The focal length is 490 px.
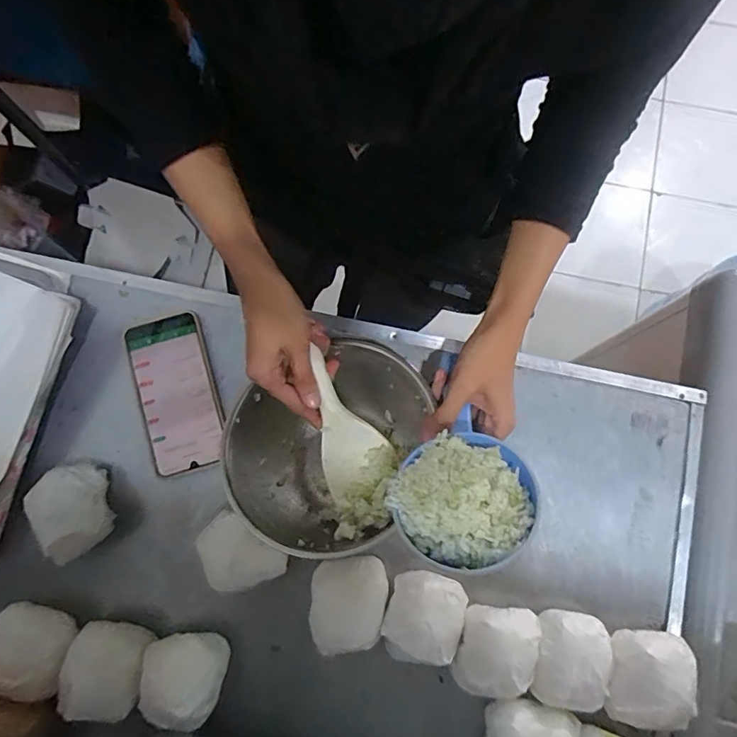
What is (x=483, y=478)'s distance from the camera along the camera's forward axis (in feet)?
1.072

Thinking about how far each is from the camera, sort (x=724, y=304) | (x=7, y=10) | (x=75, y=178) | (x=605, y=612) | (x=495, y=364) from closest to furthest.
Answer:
(x=495, y=364)
(x=605, y=612)
(x=724, y=304)
(x=7, y=10)
(x=75, y=178)

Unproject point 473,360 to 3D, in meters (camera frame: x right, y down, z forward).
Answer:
(0.087, -0.006, 0.401)

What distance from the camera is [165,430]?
1.660 feet

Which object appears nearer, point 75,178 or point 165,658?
point 165,658

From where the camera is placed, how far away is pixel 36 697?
426 mm

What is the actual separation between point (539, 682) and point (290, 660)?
0.241 m

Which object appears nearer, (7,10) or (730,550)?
(730,550)

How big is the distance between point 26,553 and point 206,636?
20.1 cm

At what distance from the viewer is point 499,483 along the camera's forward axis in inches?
12.75

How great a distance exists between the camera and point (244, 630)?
486 millimetres

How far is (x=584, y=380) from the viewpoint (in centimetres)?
51.2

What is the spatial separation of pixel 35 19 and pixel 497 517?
150.7 cm

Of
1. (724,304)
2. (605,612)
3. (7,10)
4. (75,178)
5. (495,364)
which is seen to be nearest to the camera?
(495,364)

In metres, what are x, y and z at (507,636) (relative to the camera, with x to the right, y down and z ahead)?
(0.123, 0.235, 0.417)

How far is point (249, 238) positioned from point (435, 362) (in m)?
0.226

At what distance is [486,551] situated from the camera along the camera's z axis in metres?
0.305

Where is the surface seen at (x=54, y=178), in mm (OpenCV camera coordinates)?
(-793, -478, 1280)

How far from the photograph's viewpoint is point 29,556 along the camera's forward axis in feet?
1.589

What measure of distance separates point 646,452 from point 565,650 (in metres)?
0.212

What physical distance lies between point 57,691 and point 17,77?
1.297 metres

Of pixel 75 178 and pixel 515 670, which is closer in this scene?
pixel 515 670

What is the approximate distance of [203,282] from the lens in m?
1.381
